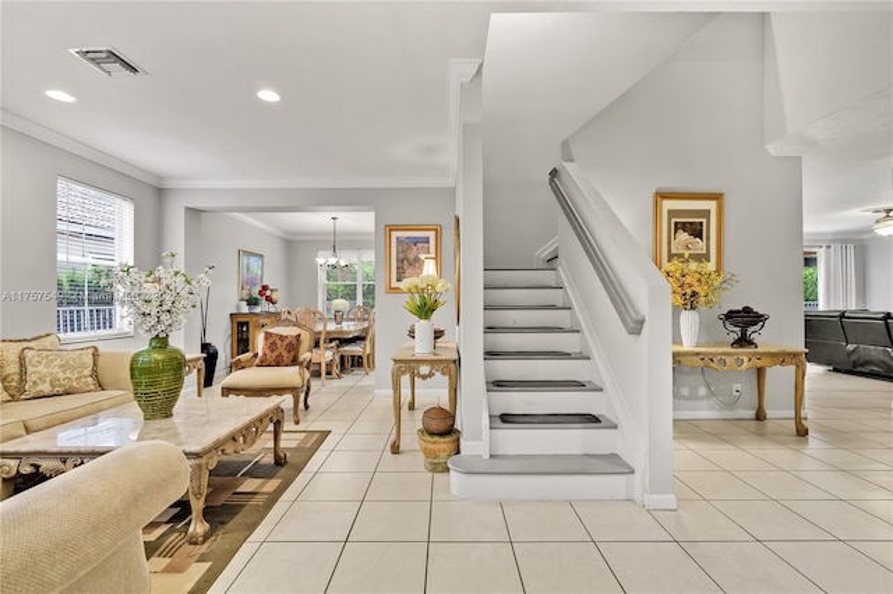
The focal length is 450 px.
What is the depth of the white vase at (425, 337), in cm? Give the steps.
Edges: (424, 319), (424, 354)
Actual span ≈ 26.3 cm
Apparent span = 354 − 319 = 35 px
Distance = focal length × actual span ÷ apparent span = 450 × 26.3 ÷ 35 = 338.1 cm
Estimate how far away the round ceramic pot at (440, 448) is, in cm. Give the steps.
Edges: (437, 435), (437, 472)
Actual span ≈ 24.6 cm
Apparent span = 472 − 435 = 37 px
Distance = focal length × actual span ÷ apparent span = 450 × 24.6 ÷ 37 = 299.2 cm
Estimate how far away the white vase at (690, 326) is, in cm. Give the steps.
Edges: (689, 309), (689, 347)
Actual span ≈ 31.3 cm
Apparent span = 347 − 309 = 38 px
Distance = focal length × actual span ÷ apparent span = 450 × 31.3 ÷ 38 = 370.7 cm
